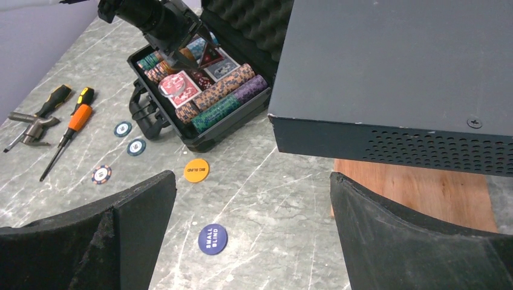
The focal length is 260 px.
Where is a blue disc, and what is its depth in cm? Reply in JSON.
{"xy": [212, 238], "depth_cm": 42.1}
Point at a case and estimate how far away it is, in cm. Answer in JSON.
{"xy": [246, 23], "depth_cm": 55.1}
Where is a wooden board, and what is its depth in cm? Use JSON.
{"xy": [446, 194], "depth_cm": 38.8}
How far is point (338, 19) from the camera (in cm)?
17.2
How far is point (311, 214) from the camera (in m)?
0.42
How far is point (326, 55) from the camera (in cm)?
15.8
